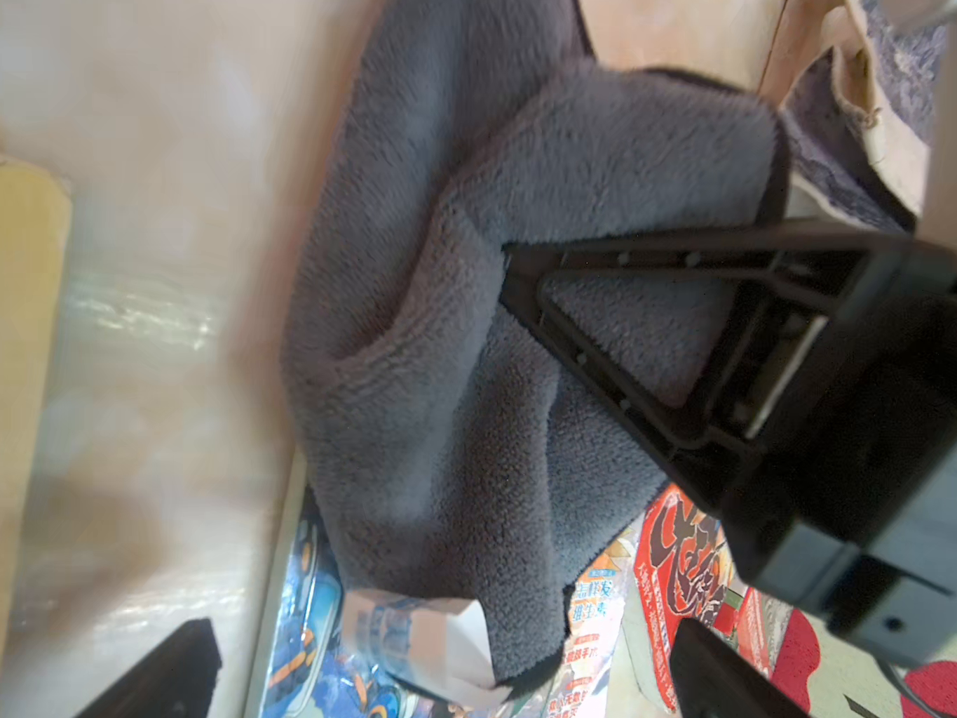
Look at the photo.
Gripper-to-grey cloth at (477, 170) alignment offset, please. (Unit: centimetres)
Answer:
0.8 to the right, then 7.8 up
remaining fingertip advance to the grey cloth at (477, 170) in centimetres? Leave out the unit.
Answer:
5.4
